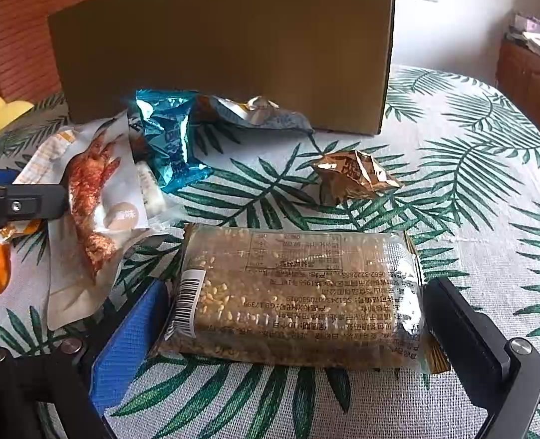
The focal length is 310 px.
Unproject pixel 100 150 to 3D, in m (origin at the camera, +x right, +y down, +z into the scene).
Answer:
(-0.104, -0.039, 0.163)

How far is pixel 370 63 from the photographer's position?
0.556 ft

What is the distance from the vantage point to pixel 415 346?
0.081 m

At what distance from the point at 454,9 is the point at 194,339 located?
2.176m

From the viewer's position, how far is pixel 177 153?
16.6 cm

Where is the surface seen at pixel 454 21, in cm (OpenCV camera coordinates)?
(116.3, -125.0, 138.9)

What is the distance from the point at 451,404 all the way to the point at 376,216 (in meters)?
0.096

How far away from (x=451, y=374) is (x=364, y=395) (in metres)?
0.032

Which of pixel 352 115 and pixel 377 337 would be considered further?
pixel 352 115

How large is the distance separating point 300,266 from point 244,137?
0.454 feet

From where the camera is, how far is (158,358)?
97mm

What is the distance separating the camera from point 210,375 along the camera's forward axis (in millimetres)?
93

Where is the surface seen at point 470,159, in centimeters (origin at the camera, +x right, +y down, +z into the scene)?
(14.1, -4.0, 18.0)

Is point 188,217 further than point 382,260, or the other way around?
point 188,217

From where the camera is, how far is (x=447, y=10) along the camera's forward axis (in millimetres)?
1354

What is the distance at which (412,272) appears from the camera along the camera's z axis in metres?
0.094

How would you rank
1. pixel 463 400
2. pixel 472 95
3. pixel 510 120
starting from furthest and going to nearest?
pixel 472 95
pixel 510 120
pixel 463 400

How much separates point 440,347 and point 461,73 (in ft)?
7.232

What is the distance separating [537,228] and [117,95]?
1.071ft

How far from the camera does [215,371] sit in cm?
9.5

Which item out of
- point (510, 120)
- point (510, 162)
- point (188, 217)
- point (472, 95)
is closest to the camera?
point (188, 217)

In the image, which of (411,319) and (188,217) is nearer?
(411,319)

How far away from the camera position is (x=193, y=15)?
16.9 centimetres
